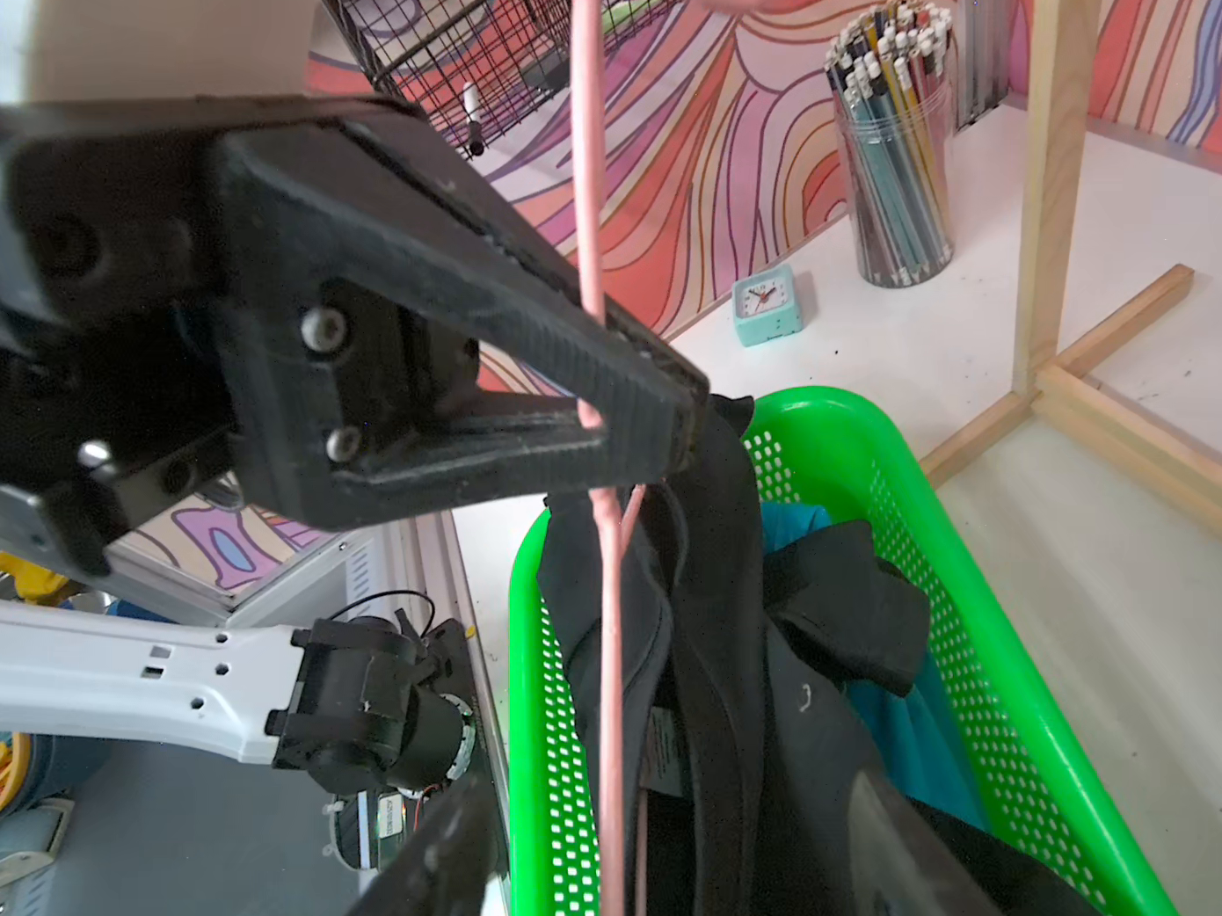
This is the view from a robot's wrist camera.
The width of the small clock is 61 millimetres.
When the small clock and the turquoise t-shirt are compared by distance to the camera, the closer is the turquoise t-shirt.
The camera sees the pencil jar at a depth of 442 millimetres.
